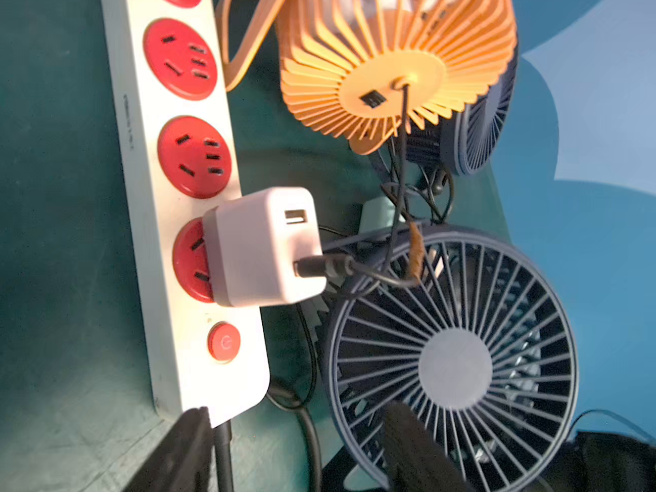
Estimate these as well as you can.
From the camera's view, which side of the white power strip faces away from the orange desk fan, right or left, so a sideways reach there won't hit the orange desk fan?
(A) left (B) right
A
Sweeping your eyes right to left across the picture, which one do you see second, the white power strip or the orange desk fan?
(A) the orange desk fan (B) the white power strip
B
Turn the image upside down: which of the orange desk fan or the white power strip would now appear lower?
(A) the white power strip (B) the orange desk fan
B
Reading the image from its top edge downward, does the white power strip come after the orange desk fan?
(A) yes (B) no
A
